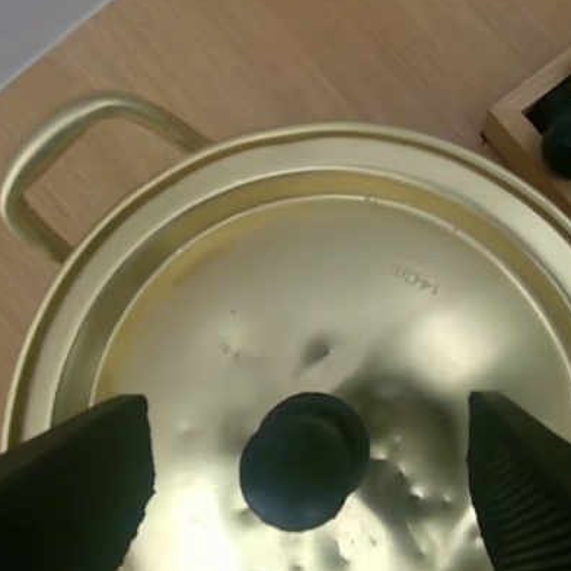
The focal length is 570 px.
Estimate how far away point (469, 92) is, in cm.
22.4
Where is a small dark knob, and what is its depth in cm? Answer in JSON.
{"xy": [305, 461], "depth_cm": 11.6}
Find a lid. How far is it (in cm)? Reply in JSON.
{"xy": [369, 267], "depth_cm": 15.1}
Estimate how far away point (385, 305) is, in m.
0.15
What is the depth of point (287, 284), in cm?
15.2
